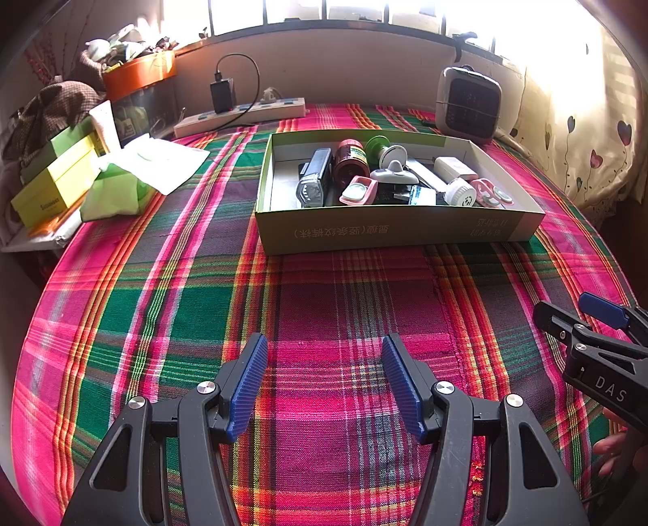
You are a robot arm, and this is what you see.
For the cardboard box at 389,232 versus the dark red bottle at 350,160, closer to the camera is the cardboard box.
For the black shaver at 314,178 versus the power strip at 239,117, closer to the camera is the black shaver.
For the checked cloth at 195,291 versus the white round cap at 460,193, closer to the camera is the checked cloth.
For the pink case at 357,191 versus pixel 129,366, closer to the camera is pixel 129,366.
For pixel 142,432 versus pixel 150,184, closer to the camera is pixel 142,432.
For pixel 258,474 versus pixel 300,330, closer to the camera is pixel 258,474.
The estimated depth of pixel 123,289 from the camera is 14.8 cm.
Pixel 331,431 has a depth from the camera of 9.7 cm.
